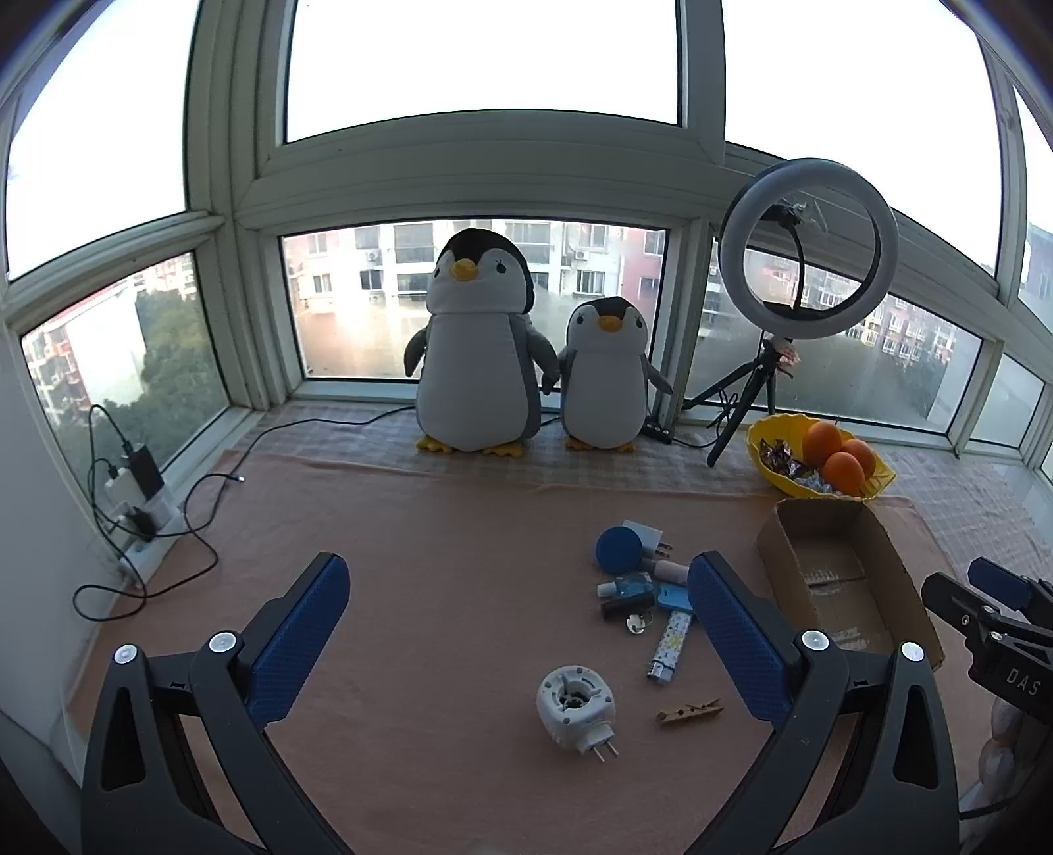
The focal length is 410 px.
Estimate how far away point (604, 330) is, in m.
0.49
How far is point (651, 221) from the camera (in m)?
0.48
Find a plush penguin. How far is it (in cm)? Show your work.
Position in the image: (477, 390)
Opposite edges: (412, 337), (551, 345)
Apparent span = sqrt((551 - 412)^2 + (345 - 337)^2) = 139 px
Actual span: about 19.4 cm
Depth = focal length * actual span / apparent span = 410 * 19.4 / 139 = 57.2 cm
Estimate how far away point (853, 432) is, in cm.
61.3
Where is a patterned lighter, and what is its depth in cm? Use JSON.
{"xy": [663, 663], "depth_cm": 30.1}
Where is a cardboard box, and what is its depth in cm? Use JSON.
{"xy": [839, 577], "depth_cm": 35.7}
